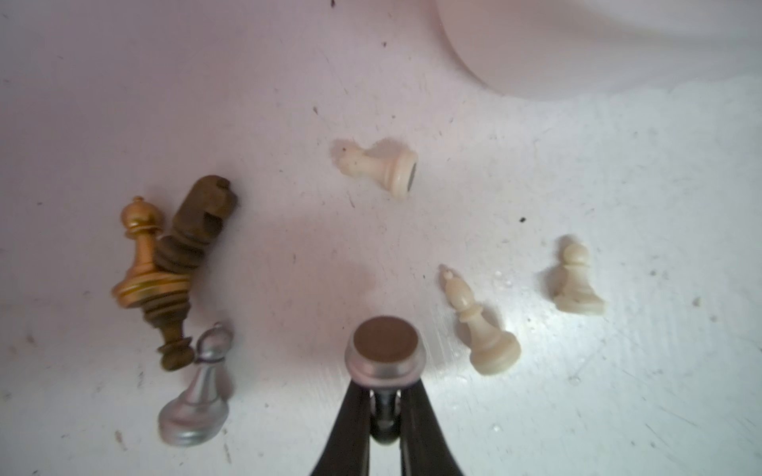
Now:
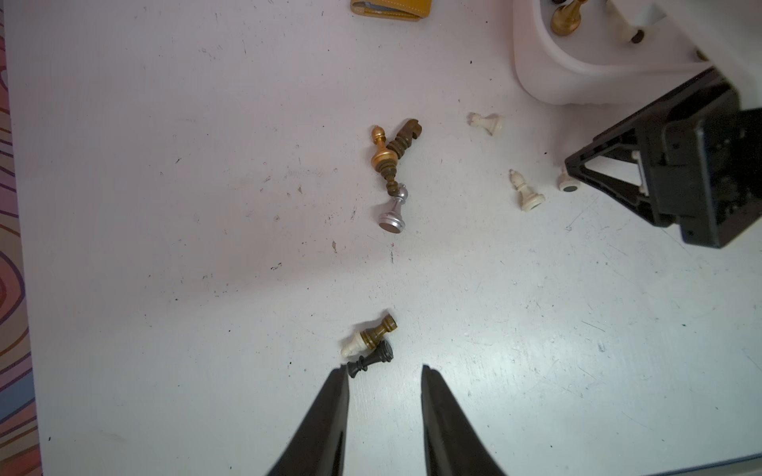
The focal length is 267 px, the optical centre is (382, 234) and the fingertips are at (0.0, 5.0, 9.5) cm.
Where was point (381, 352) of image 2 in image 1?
out of view
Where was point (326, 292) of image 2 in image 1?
out of view
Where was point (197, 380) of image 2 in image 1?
out of view
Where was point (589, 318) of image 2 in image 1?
out of view
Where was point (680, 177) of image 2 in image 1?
out of view
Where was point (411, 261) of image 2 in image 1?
[264, 458]
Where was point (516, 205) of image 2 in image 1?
[460, 341]
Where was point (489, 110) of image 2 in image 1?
[383, 130]
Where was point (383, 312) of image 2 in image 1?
out of view
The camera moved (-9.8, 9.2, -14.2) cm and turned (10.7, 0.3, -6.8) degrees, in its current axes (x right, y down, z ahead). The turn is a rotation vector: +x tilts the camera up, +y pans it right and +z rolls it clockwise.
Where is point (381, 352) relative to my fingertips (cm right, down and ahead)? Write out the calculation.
Match in image 1: out of view, so can't triangulate
Depth by eye ≈ 23.4 cm
Right of the camera ≈ 0.0 cm
Down from the camera ≈ 9.8 cm
Offset = (right, down, depth) - fingertips = (0.0, 9.8, 23.4) - (0.0, 5.0, 9.5) = (0.0, 4.8, 13.9) cm
Between the fingers? no
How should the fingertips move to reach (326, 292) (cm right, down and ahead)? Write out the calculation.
Match in image 1: out of view, so can't triangulate
Depth by eye ≈ 25.2 cm
Right of the camera ≈ -5.3 cm
Down from the camera ≈ 5.2 cm
Offset = (right, down, depth) - fingertips = (-5.3, 5.2, 25.2) - (0.0, 5.0, 9.5) = (-5.3, 0.2, 15.7) cm
Between the fingers? no
